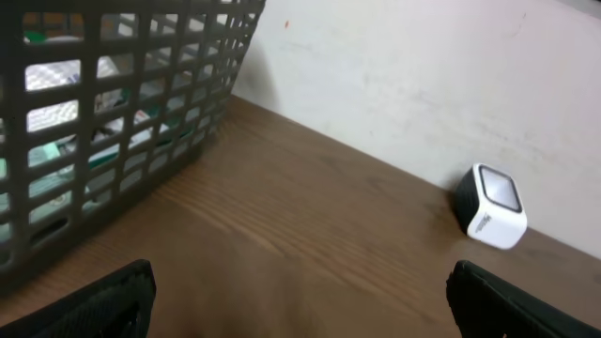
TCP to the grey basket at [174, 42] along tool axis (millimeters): 167
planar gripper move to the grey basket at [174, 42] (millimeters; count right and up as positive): (-93, 58)
